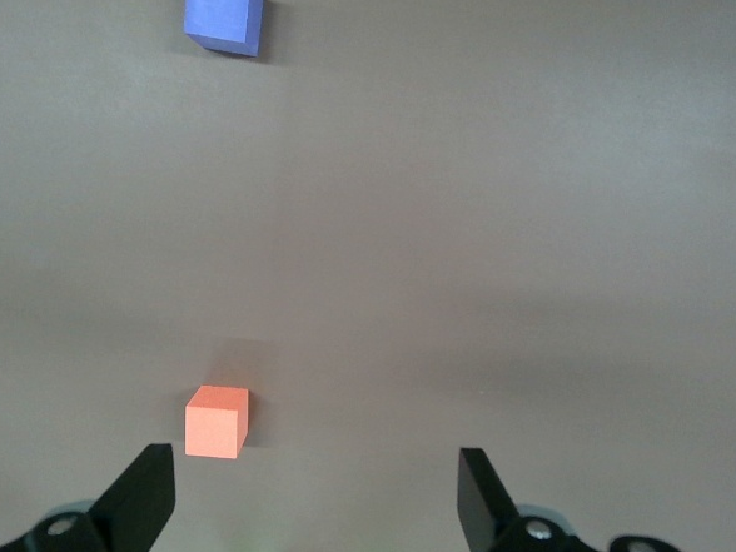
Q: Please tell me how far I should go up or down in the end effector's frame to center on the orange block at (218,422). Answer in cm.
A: 15.0 down
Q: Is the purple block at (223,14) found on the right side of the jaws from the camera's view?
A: No.
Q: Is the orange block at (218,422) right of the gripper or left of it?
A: left
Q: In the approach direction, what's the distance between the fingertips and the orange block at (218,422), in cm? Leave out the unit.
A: 38.2
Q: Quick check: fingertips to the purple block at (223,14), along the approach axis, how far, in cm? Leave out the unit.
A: 33.0
